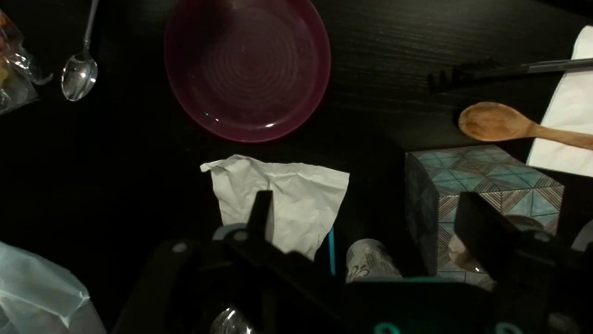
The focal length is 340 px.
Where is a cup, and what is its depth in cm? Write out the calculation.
Location: (368, 260)
Edge pixels: (346, 261), (391, 259)
Size in the image = sqrt((391 - 346)**2 + (261 - 259)**2) = 45 px
Actual size ~ 6.0 cm
Distance from the camera = focal length * actual size / size in the image = 340 * 6.0 / 45 = 45.3 cm
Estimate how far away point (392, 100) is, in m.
0.409
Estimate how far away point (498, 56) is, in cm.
38.8
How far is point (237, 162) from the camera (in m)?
0.432
